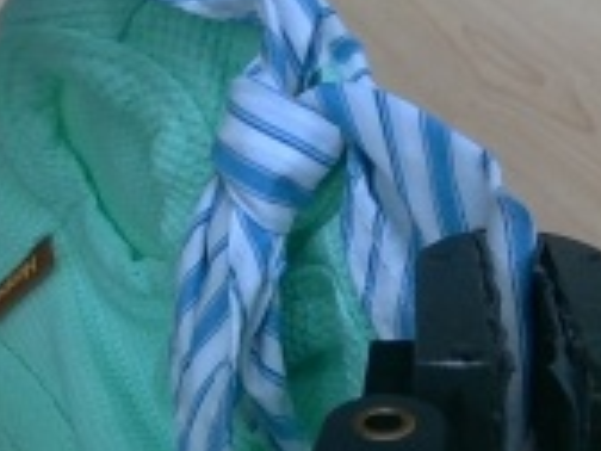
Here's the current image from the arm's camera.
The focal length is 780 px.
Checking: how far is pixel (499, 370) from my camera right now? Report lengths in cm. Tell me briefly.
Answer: Around 7.8 cm.
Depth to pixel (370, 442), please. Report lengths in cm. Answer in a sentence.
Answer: I'd estimate 6.7 cm.
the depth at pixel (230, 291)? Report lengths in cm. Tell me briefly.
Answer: Looks like 10.2 cm.
